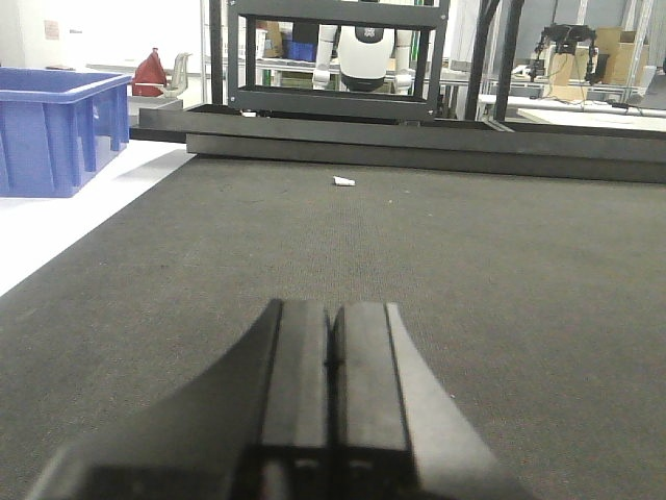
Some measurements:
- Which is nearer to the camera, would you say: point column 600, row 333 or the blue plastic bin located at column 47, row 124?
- For point column 600, row 333 versus the blue plastic bin located at column 47, row 124, closer to the camera is point column 600, row 333.
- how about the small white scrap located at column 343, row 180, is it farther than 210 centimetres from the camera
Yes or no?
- No
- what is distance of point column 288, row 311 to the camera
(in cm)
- From the viewpoint of this photo, point column 288, row 311 is 10.6 centimetres away.
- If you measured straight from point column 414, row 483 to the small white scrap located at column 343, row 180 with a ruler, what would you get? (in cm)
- The distance of point column 414, row 483 from the small white scrap located at column 343, row 180 is about 76.5 centimetres.
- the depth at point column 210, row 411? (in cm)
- The depth of point column 210, row 411 is 7.4 centimetres.
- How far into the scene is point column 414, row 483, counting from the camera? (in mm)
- The z-distance from the camera to point column 414, row 483 is 65 millimetres.
